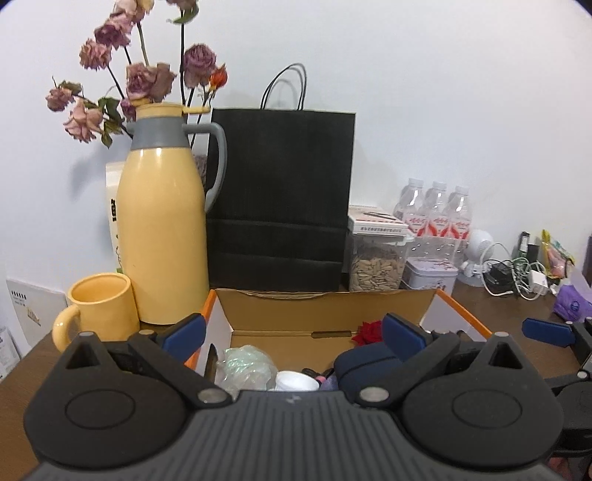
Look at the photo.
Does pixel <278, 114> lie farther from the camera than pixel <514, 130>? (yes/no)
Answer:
No.
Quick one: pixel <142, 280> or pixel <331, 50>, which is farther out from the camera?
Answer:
Pixel <331, 50>.
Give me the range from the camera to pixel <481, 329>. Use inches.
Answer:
Approximately 10.8 inches.
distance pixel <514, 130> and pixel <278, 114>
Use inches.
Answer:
Approximately 24.9 inches.
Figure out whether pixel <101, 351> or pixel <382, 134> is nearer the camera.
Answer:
Pixel <101, 351>.
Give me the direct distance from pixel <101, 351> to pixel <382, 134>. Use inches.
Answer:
Approximately 23.6 inches.
